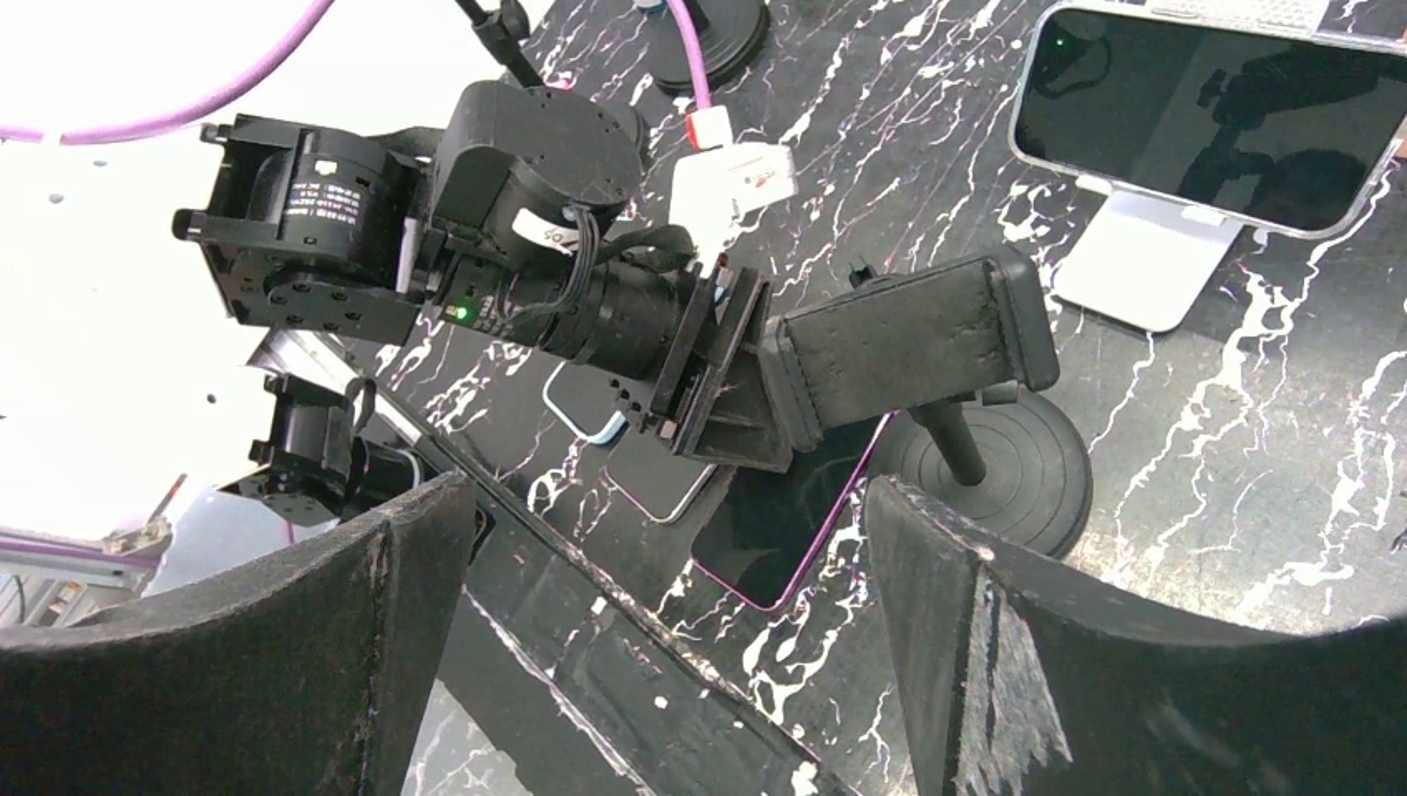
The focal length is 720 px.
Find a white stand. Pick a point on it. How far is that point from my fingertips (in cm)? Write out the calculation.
Where the fingertips would meet: pixel (666, 491), depth ≈ 14.9 cm
White stand: pixel (1145, 257), depth ≈ 38.1 cm
Ahead = object depth − fingertip depth = 38.1 − 14.9 = 23.2 cm
Right of the fingertips ≈ 24.3 cm
Down from the fingertips ≈ -9.6 cm
Total distance = √(ahead² + right² + down²) = √(23.2² + 24.3² + (-9.6)²) = 34.9 cm
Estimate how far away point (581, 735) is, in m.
0.433
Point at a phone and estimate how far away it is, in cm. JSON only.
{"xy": [1233, 120], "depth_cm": 30.4}
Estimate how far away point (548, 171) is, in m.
0.255
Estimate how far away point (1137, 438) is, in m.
0.357
